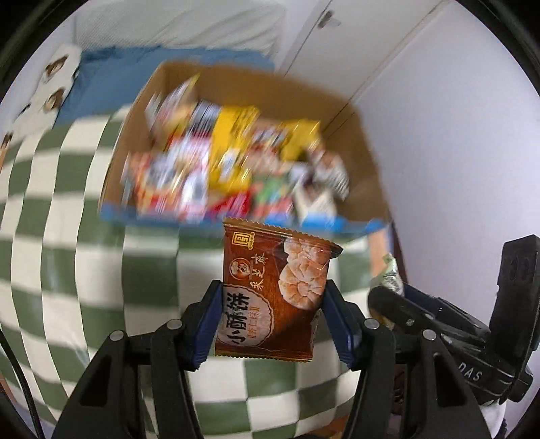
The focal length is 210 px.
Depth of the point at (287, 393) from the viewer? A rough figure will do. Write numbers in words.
Twenty-six centimetres.
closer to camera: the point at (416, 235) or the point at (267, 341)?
The point at (267, 341).
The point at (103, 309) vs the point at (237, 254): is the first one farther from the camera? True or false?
True.
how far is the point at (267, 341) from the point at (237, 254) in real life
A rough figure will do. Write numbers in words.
Five centimetres.
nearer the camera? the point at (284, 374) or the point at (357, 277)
The point at (284, 374).
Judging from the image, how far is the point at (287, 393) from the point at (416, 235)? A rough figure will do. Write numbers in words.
One hundred sixty-three centimetres.
